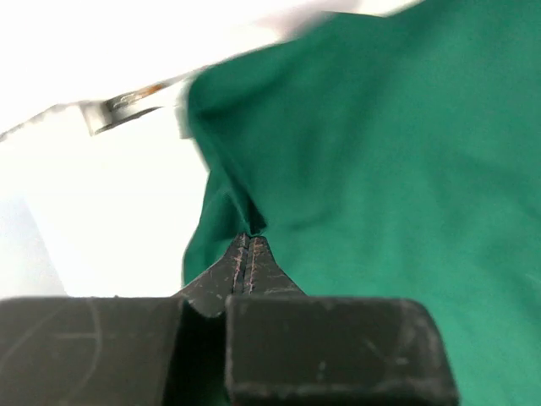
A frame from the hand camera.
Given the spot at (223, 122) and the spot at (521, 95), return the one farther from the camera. the spot at (223, 122)
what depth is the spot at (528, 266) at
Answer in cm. 16.9 cm
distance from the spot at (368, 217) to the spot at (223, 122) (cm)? 10.5 cm
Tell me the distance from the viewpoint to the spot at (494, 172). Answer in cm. 16.7 cm
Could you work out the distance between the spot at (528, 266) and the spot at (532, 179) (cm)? 4.5 cm
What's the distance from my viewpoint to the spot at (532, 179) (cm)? 16.1 cm
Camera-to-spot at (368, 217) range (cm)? 19.1 cm
